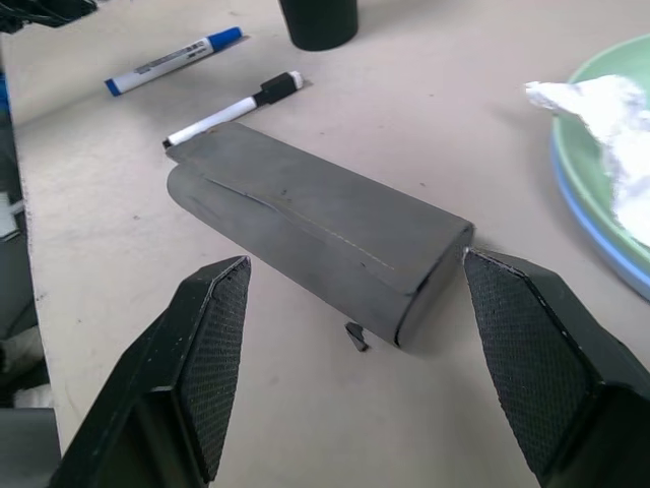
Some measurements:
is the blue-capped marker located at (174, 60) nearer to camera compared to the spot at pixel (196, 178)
no
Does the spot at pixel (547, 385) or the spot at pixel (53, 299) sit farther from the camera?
I'd go with the spot at pixel (53, 299).
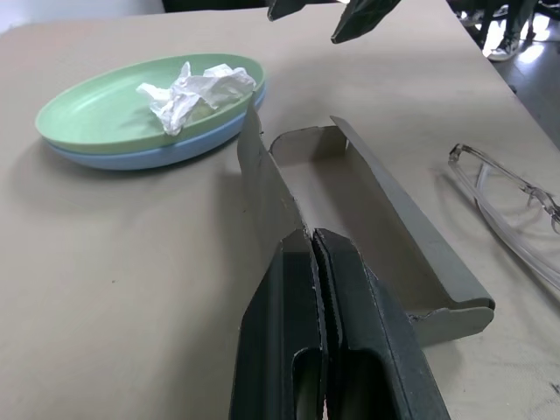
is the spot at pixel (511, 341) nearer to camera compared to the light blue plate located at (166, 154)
yes
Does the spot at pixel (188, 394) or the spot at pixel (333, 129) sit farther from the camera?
I'd go with the spot at pixel (333, 129).
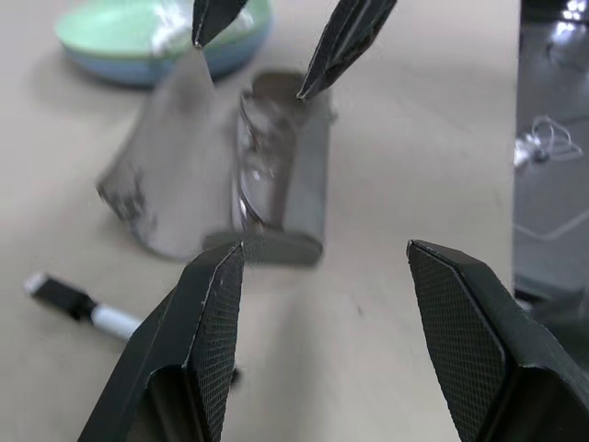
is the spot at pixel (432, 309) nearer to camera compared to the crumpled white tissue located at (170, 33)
yes
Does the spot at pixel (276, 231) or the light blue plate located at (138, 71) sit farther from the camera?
I'd go with the light blue plate located at (138, 71).
